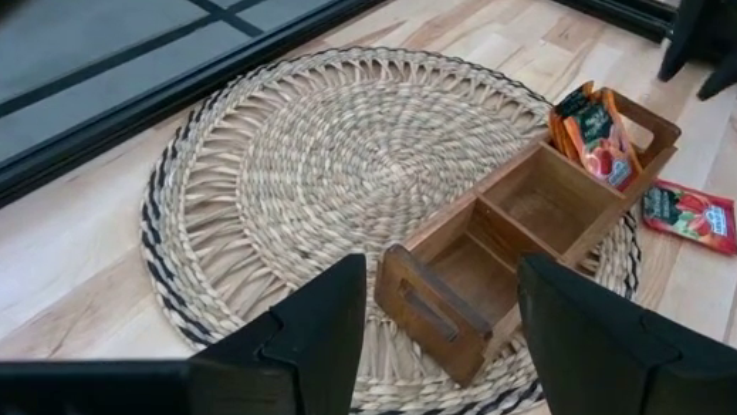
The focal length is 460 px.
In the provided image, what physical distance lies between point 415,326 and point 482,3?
1.534 feet

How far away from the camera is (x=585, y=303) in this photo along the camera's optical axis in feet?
0.246

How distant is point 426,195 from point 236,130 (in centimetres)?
16.9

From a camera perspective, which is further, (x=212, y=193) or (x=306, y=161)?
(x=306, y=161)

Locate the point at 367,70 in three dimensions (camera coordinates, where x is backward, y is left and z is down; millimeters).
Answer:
(-456, 1, -136)

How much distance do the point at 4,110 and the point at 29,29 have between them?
53.0 centimetres

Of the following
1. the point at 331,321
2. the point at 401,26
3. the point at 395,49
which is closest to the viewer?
the point at 331,321

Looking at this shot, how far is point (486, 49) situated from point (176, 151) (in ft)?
1.118

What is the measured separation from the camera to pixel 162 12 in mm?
2100

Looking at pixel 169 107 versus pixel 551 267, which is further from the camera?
pixel 169 107

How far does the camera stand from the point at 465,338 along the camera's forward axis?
0.768 ft

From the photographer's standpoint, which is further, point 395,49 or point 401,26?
point 401,26

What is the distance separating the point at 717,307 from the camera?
1.010 ft

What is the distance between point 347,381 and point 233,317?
8.48 inches

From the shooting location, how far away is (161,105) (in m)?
0.395

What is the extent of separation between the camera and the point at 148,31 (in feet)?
6.537

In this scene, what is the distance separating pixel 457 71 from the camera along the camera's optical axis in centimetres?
46.6

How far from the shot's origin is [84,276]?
30.5cm

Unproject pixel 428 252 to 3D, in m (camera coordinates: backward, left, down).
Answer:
(-0.287, -0.038, 0.028)

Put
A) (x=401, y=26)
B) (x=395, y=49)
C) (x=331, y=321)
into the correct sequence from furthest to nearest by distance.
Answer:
(x=401, y=26) > (x=395, y=49) > (x=331, y=321)

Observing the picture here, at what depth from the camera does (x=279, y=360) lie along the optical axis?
6.1cm

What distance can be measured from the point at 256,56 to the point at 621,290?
37.6 cm

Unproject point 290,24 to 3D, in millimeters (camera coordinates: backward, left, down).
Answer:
(-478, 80, -189)
